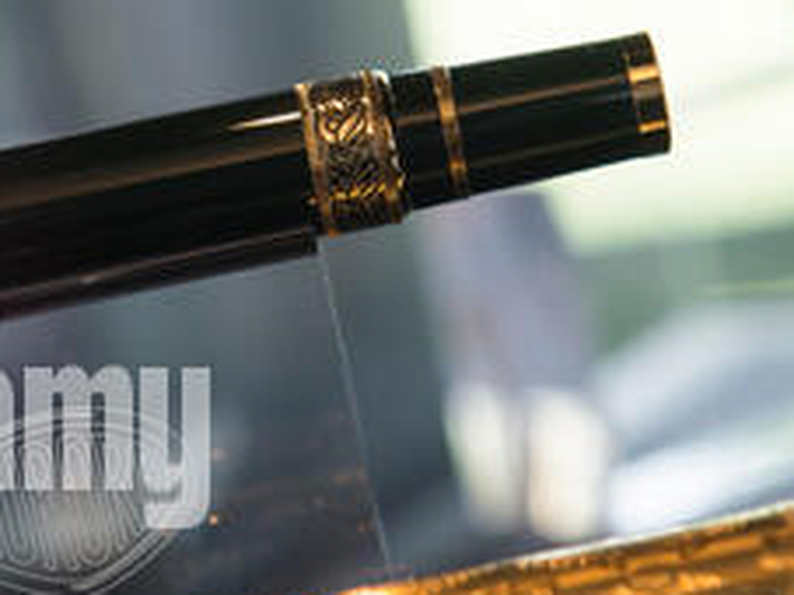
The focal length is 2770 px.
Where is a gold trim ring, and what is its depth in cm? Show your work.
Position in the image: (351, 152)
Endpoints: (341, 82), (365, 225)
Apparent span = sqrt((365 - 341)^2 + (225 - 82)^2) = 145 px
Actual span: about 1.4 cm
Depth = focal length * actual span / apparent span = 2770 * 1.4 / 145 = 26.7 cm
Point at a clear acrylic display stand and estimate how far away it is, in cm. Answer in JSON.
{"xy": [75, 540], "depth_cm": 26.3}
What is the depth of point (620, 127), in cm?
26.3
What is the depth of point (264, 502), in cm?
26.4
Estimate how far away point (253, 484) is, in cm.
26.4
